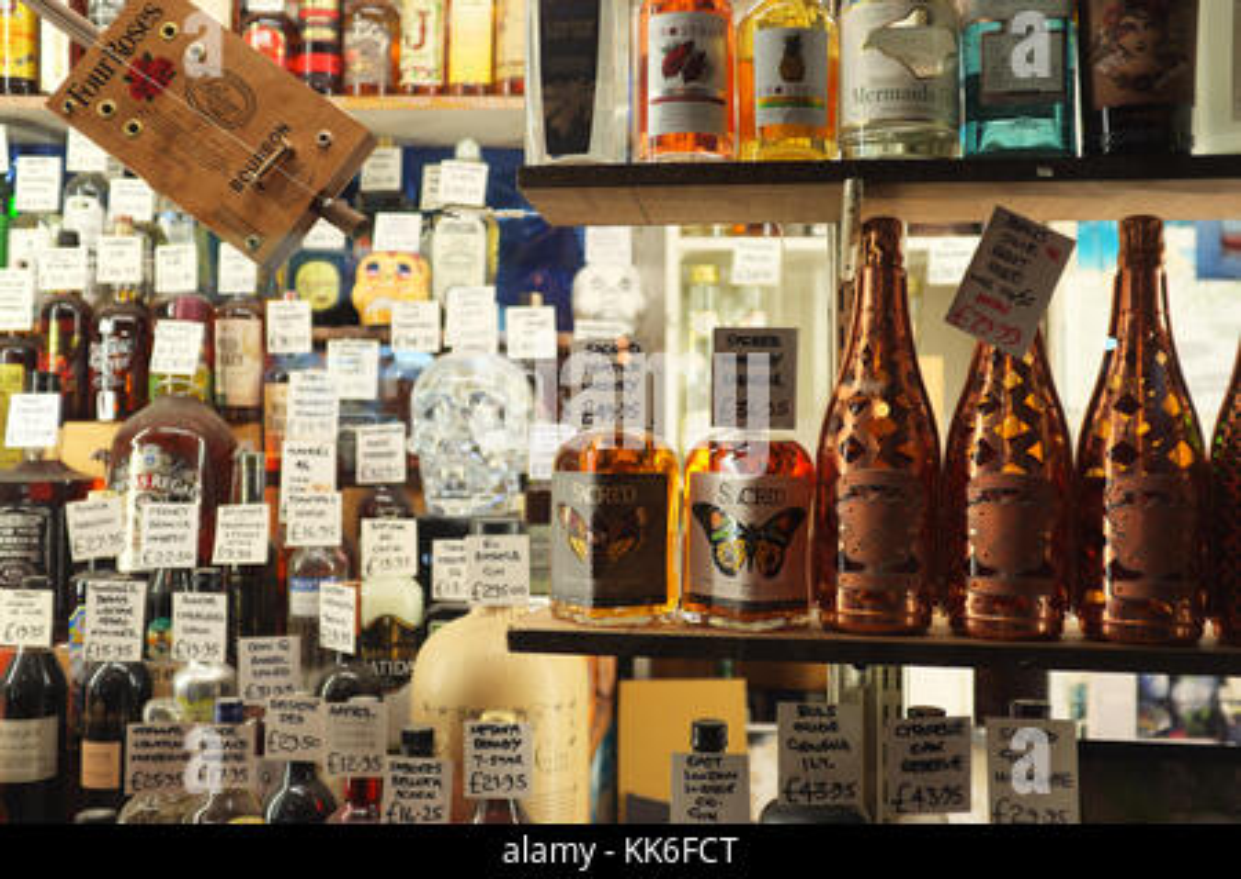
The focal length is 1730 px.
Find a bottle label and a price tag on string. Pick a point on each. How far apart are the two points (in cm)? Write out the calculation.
Bottle label: pixel (748, 541), depth: about 127.9 cm
Price tag on string: pixel (1010, 282), depth: about 129.1 cm
Gap across the image: about 27.4 cm
Depth gap = 129.1 - 127.9 = 1.2 cm
Distance = sqrt(gap across the image^2 + depth gap^2) = sqrt(27.4^2 + 1.2^2) = 27.4 cm
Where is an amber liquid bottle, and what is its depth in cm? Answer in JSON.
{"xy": [1143, 467], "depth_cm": 128.1}
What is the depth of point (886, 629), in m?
1.25
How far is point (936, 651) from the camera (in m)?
1.23
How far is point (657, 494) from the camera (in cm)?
130.2
